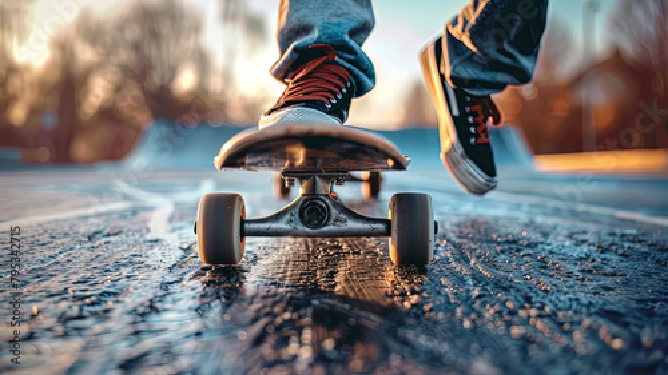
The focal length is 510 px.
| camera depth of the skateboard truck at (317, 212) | 48.9 centimetres |
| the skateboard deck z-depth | 44.8 centimetres |
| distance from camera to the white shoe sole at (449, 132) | 70.8 centimetres |
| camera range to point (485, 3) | 58.6 centimetres |
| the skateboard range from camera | 50.0 centimetres |
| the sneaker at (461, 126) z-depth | 69.6 centimetres |
